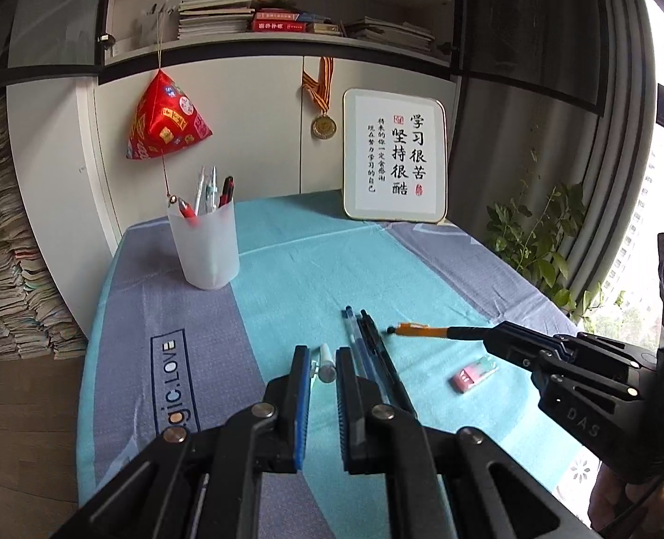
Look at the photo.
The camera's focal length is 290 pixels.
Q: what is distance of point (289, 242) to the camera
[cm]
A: 40.1 cm
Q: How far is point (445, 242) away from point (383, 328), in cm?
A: 22.9 cm
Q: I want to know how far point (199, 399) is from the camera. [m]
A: 0.198 m
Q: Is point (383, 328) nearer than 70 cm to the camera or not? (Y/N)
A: Y
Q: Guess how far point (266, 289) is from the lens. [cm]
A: 31.8 cm
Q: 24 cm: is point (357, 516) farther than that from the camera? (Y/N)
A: N
